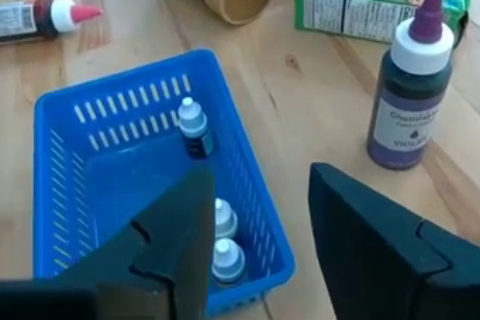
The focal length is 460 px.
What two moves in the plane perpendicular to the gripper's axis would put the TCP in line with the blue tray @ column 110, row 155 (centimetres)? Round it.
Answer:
Move the gripper 9 centimeters to the left and 8 centimeters down.
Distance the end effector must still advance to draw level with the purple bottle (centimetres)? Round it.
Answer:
The purple bottle: 12 centimeters.
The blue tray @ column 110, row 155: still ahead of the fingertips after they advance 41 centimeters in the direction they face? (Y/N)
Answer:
N.
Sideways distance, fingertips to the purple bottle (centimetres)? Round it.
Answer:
About 8 centimeters to the right, I think.
